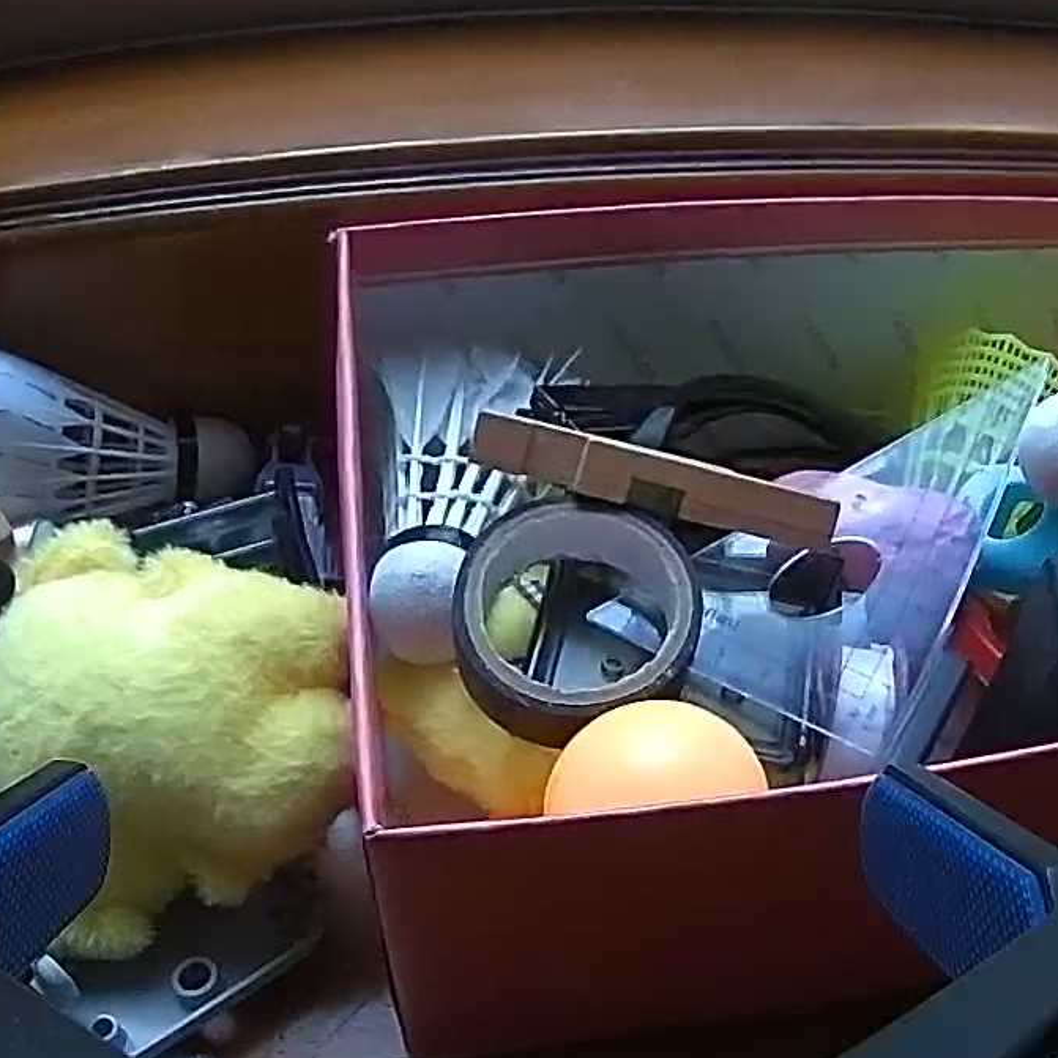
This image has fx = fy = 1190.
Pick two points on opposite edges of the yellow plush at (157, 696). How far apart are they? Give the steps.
Real size ≈ 7.4 cm
Endpoints: (151, 551), (168, 904)
Size in the image = sqrt((168 - 151)^2 + (904 - 551)^2) = 353 px
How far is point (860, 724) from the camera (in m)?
0.224
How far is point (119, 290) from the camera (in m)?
0.310
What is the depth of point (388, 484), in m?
0.271
